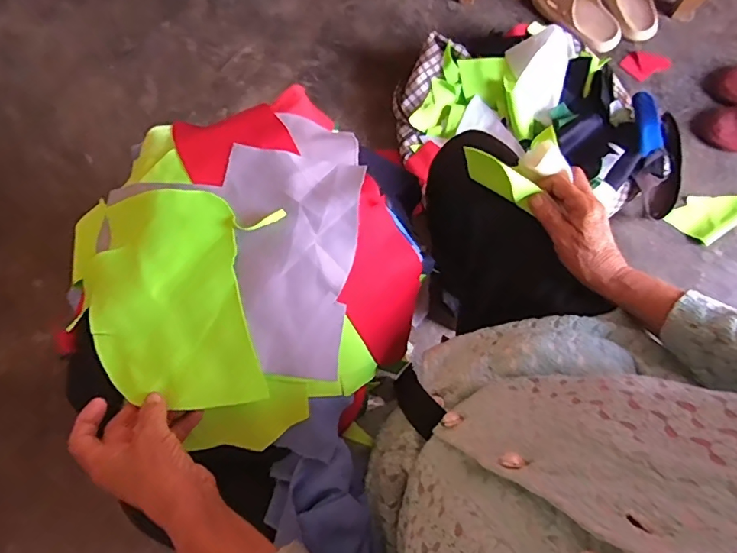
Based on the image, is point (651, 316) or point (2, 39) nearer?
point (651, 316)

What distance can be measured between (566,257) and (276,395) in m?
0.306

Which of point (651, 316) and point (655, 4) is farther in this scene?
point (655, 4)

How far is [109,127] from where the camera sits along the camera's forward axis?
1014 millimetres

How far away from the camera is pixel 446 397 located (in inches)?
17.92

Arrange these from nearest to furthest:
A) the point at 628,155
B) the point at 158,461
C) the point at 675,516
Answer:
the point at 675,516, the point at 158,461, the point at 628,155

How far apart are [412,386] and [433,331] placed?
0.456m

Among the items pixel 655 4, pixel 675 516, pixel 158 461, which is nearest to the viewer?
pixel 675 516

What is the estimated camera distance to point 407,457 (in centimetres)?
44.8

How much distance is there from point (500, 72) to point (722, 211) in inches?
19.95

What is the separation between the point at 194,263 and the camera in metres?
0.450

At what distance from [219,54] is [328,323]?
0.810 metres

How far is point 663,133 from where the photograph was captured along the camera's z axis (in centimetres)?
91.1

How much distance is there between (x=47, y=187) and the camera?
1.029m

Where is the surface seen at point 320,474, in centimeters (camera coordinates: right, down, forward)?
(-4.5, 18.5, 45.7)

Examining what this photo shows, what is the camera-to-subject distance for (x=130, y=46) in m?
1.124

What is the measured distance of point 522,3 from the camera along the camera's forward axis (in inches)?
41.12

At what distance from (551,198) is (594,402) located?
9.86 inches

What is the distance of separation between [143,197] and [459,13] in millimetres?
849

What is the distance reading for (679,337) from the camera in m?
0.436

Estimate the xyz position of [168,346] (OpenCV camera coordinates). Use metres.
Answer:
(-0.178, 0.062, 0.438)

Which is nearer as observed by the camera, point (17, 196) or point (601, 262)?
point (601, 262)

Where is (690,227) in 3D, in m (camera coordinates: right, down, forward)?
(0.618, -0.094, 0.932)
